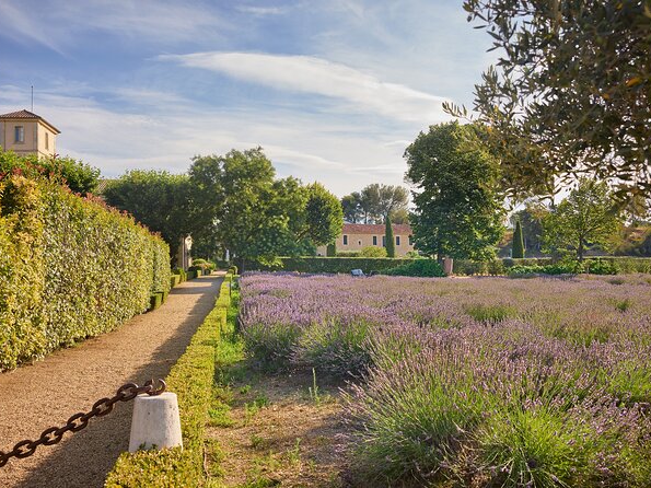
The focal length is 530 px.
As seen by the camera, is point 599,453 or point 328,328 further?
point 328,328

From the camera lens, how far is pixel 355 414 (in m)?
4.10

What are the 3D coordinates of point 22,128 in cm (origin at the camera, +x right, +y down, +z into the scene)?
(-2759, -1051, 4781)

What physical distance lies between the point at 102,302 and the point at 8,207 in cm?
393

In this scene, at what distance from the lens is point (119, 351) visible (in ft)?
31.2

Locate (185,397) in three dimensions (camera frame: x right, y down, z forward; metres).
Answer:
(-1.19, 1.31, 4.51)

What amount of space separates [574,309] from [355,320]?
145 inches

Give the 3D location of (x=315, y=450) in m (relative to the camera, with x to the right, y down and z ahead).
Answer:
(-0.08, 1.64, 4.22)

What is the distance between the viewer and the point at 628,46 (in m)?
2.92

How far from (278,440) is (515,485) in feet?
7.12

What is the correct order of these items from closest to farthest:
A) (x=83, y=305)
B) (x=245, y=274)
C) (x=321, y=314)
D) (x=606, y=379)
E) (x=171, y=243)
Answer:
(x=606, y=379) < (x=321, y=314) < (x=83, y=305) < (x=245, y=274) < (x=171, y=243)

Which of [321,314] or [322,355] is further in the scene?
[321,314]

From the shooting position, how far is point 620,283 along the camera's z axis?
58.4 ft

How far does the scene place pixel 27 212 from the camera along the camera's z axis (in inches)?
306

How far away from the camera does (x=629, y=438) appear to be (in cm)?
320

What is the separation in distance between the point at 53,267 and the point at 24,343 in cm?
158

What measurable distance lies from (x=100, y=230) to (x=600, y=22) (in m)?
10.4

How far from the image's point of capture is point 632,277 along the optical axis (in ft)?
66.6

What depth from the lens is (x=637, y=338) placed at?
18.1 feet

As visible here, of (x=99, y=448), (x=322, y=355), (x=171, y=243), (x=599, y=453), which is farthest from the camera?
(x=171, y=243)

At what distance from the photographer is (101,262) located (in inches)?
433

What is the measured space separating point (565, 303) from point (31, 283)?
8719mm

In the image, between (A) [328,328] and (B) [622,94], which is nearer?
(B) [622,94]
